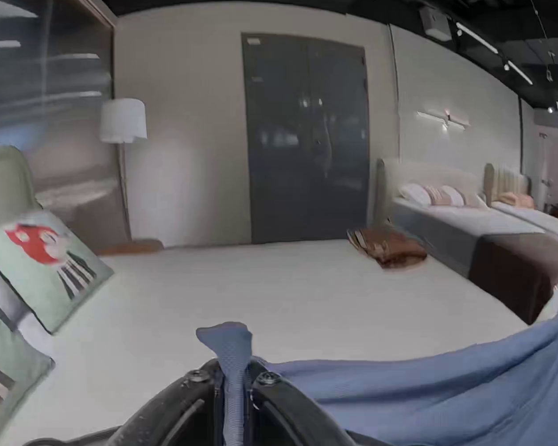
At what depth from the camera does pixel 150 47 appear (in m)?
2.069

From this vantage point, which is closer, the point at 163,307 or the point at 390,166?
the point at 163,307

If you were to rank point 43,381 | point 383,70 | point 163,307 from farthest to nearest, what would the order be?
1. point 383,70
2. point 163,307
3. point 43,381

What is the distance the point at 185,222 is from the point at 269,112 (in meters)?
1.491

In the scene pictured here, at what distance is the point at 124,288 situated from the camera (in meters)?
0.750

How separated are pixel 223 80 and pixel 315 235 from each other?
2.020m

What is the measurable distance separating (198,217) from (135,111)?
52.44 inches

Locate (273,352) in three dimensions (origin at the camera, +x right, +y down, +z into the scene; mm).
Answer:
(-6, 289, 513)

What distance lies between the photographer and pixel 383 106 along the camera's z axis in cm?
279.7

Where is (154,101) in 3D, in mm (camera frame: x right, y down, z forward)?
(-1229, -1311, 2234)

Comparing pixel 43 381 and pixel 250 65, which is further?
pixel 250 65

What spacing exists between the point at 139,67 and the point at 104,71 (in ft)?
1.231

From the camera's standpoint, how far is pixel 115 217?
6.901 ft

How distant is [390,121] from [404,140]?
1.003 ft

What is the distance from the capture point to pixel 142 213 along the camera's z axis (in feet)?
8.058

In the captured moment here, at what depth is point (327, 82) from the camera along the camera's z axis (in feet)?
8.512

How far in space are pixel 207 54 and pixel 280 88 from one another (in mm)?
854

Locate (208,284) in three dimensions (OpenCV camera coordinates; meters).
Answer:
(-0.238, 0.208, 0.814)

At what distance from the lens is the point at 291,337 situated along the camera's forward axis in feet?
1.855

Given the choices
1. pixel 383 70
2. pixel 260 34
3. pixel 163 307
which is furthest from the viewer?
pixel 383 70

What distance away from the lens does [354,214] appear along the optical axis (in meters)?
3.074

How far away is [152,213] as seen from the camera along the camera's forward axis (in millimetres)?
2486

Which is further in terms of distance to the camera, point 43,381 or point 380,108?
point 380,108
